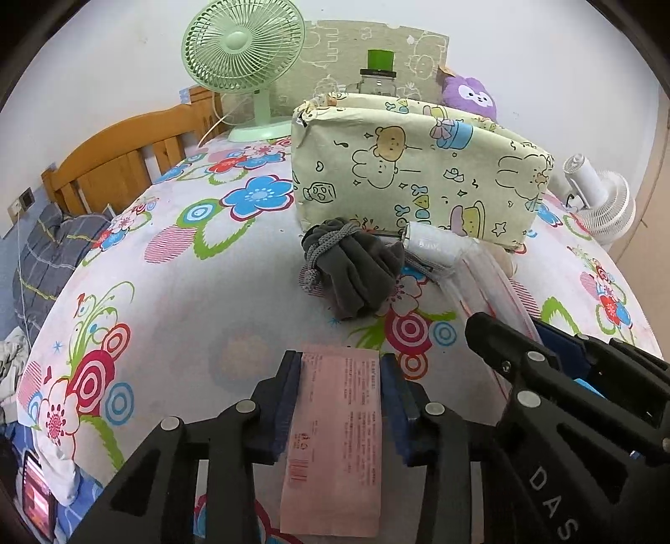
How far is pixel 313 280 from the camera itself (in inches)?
5.80

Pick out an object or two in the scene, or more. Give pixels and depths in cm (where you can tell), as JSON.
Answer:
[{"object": "flat pink packet", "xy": [337, 427], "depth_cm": 9.6}, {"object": "wooden headboard", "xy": [112, 166]}, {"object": "green fan", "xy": [243, 46]}]

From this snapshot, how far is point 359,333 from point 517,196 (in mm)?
159

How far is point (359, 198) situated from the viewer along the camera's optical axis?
17.0 cm

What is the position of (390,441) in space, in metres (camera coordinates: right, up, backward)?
(0.024, -0.068, -0.102)

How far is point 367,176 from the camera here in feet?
0.51

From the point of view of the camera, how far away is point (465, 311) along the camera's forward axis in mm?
124

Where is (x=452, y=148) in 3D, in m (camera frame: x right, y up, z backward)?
(0.073, 0.093, -0.136)

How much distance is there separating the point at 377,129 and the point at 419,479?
0.19 m

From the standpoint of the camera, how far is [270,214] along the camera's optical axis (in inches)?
8.80

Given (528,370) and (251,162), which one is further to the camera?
(251,162)

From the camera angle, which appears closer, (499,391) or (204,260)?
(499,391)

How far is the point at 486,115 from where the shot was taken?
394mm

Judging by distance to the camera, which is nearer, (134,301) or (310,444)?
(310,444)

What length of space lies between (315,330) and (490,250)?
147mm

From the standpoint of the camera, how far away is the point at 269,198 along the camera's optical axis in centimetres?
24.4

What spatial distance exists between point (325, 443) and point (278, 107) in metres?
0.69

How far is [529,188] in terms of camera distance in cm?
14.5
